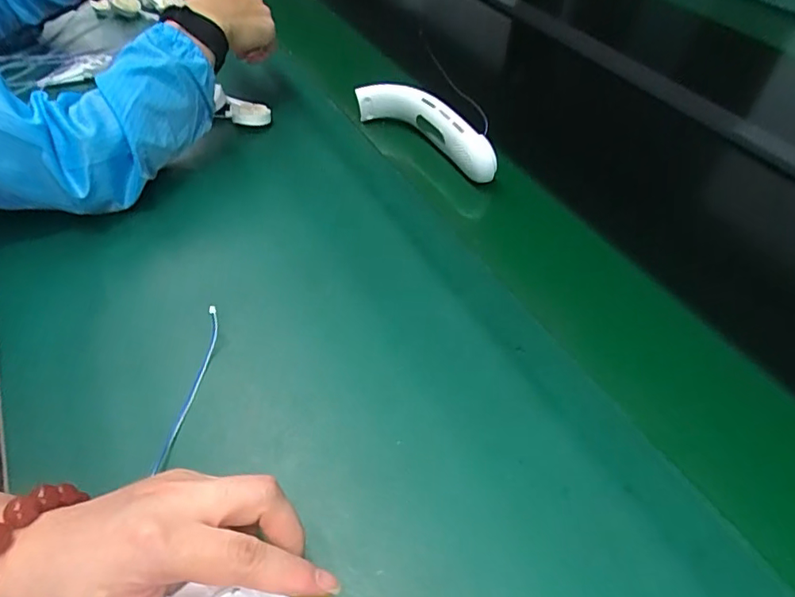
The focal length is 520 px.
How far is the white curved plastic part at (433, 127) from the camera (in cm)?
59.7
